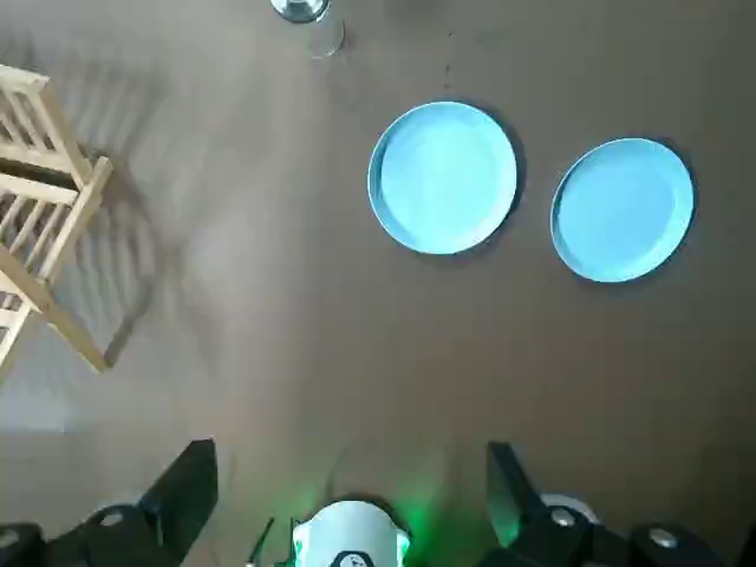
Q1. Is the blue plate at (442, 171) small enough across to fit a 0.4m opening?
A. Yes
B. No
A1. A

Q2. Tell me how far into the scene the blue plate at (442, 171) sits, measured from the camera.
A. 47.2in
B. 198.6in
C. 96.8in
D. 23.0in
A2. D

